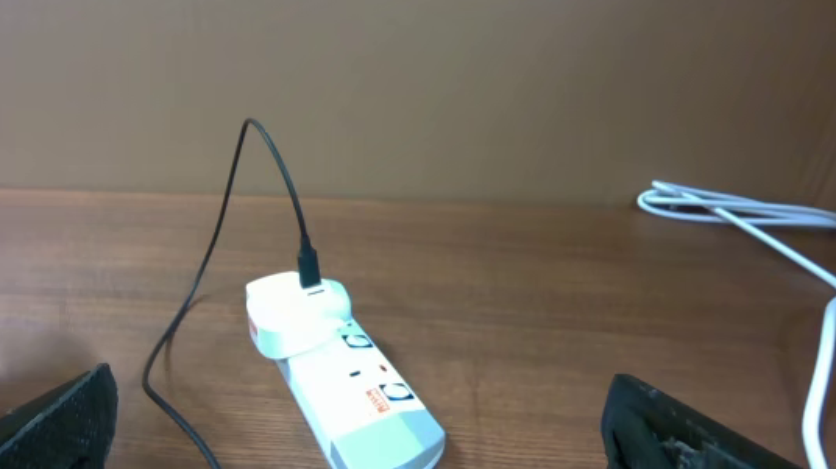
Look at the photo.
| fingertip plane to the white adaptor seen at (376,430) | 0.136 m |
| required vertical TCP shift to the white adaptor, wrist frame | down: 0.160 m |
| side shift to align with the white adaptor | right: 0.009 m |
